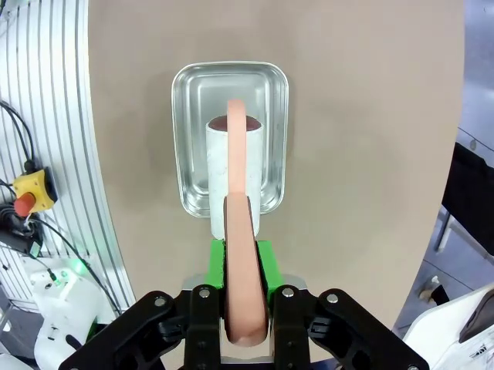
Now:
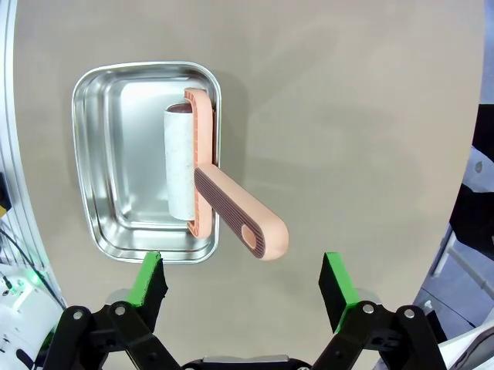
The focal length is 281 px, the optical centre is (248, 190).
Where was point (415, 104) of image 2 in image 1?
[415, 89]
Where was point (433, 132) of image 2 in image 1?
[430, 110]
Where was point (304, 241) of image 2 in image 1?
[339, 199]
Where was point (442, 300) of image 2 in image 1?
[451, 274]
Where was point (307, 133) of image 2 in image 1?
[339, 114]
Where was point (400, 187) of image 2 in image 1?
[408, 153]
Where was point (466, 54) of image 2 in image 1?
[452, 48]
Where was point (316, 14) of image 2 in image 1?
[342, 25]
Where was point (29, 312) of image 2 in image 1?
[76, 300]
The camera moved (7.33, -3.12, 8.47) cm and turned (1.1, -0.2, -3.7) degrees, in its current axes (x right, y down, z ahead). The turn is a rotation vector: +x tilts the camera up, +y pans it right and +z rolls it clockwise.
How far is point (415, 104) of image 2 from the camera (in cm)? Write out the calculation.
In image 1: (415, 89)
Lens distortion: too large to triangulate
Estimated depth ~ 27.9 cm
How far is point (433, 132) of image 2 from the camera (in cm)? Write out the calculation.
In image 1: (430, 110)
Lens distortion: too large to triangulate
Estimated depth ~ 29.6 cm
